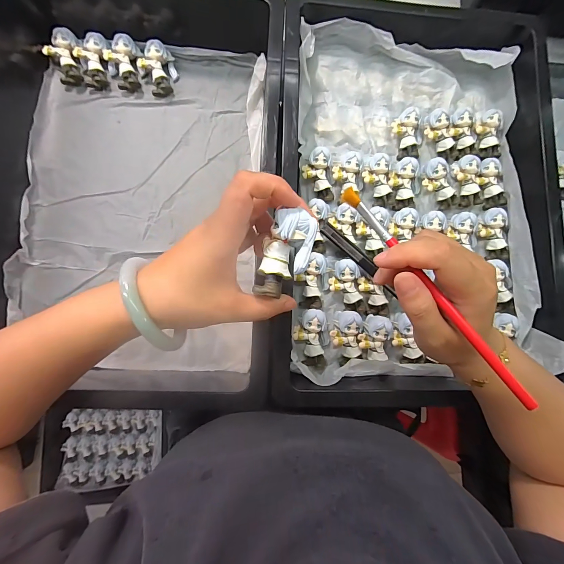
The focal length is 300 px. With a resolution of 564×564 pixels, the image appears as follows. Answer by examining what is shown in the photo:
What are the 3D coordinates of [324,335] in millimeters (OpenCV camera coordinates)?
(51, 61, 347)

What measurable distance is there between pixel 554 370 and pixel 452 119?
1.026 feet

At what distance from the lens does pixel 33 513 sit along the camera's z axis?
0.18 m

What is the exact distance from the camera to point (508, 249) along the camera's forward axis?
34.8cm

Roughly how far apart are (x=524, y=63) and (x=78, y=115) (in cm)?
55.2

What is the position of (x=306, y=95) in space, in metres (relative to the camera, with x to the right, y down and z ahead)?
(0.031, -0.227, 0.358)

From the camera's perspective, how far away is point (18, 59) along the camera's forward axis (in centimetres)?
37.1

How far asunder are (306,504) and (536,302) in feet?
1.04

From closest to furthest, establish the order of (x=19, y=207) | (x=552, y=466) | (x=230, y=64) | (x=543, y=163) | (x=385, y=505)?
(x=385, y=505) < (x=552, y=466) < (x=543, y=163) < (x=19, y=207) < (x=230, y=64)

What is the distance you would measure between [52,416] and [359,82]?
3.483ft

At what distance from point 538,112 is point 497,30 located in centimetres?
11.2

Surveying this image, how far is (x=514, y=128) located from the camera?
347mm

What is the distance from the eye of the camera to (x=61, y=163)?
1.264 feet

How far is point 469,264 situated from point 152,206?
355 mm

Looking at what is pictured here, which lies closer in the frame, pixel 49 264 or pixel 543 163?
pixel 543 163

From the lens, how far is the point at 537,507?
263 millimetres

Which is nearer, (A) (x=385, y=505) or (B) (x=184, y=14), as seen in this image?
(A) (x=385, y=505)

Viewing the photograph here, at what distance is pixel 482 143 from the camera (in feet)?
1.21

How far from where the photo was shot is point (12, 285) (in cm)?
35.8

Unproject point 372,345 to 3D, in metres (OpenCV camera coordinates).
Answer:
(0.102, 0.069, 0.331)

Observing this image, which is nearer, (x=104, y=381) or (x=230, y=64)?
(x=104, y=381)

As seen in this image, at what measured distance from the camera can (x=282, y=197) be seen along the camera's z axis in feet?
0.60

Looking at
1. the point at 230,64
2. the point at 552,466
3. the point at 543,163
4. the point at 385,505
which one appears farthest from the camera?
the point at 230,64
